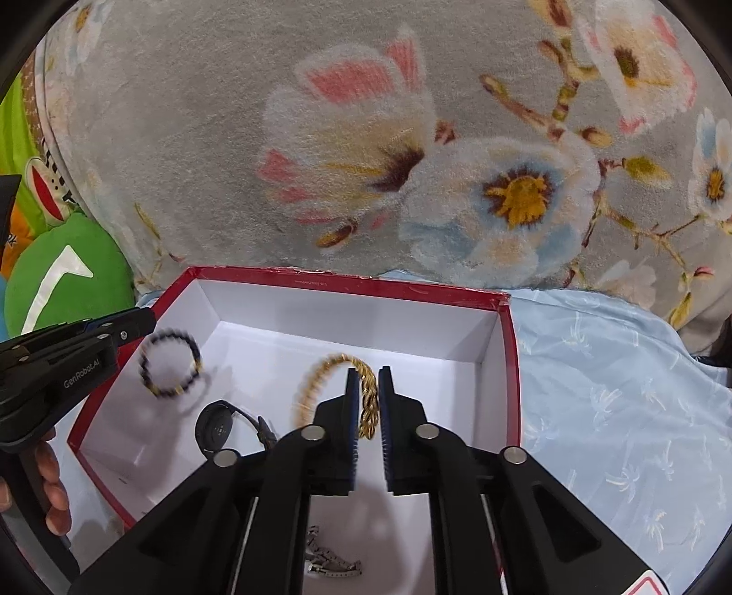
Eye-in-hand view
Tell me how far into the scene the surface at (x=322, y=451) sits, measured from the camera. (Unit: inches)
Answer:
approximately 2.9 inches
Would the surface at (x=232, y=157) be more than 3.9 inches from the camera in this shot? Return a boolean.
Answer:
true
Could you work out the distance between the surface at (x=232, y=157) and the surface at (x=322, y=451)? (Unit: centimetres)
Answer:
approximately 28.4 centimetres
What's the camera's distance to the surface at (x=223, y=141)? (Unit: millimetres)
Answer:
approximately 223 millimetres
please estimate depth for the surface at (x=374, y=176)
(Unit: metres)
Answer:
approximately 0.244 metres
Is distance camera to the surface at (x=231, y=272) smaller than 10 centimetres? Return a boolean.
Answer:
false
